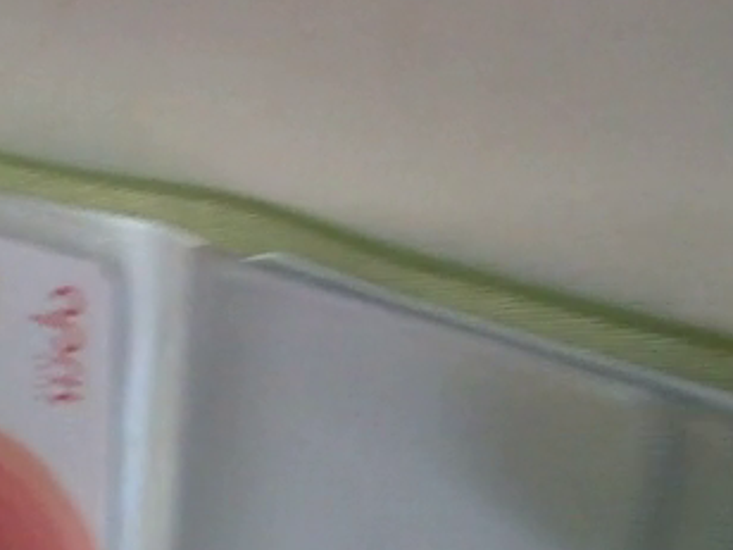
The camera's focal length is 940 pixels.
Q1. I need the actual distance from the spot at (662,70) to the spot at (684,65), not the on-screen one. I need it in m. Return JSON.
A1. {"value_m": 0.002}

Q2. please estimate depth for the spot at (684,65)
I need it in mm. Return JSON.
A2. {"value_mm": 95}

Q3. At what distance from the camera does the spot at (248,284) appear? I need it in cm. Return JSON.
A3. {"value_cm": 13.0}

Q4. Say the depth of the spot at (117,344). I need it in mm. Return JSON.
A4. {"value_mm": 133}

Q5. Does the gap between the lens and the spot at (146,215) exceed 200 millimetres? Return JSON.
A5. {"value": false}

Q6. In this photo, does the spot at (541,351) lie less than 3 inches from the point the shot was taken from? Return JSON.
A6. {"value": false}

